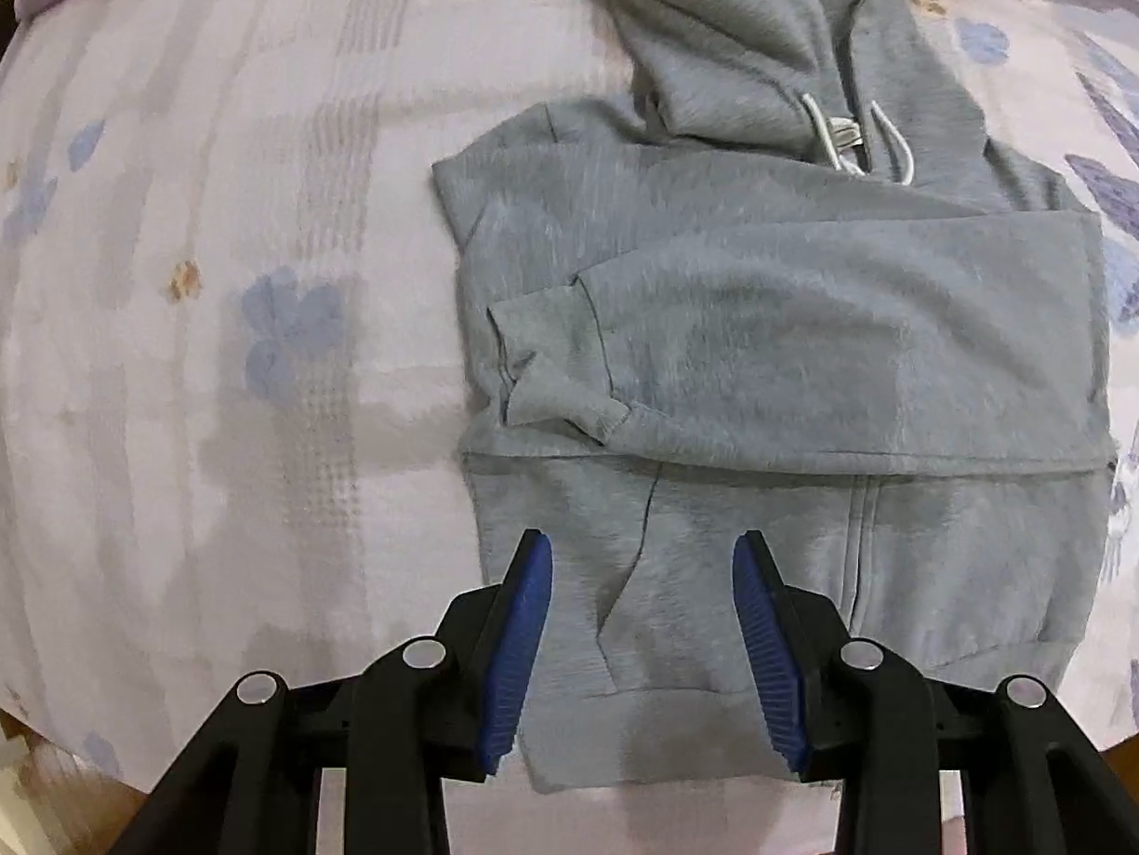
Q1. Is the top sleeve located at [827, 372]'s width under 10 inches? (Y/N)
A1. Y

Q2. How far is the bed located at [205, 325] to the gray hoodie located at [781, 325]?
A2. About 14.7 inches.

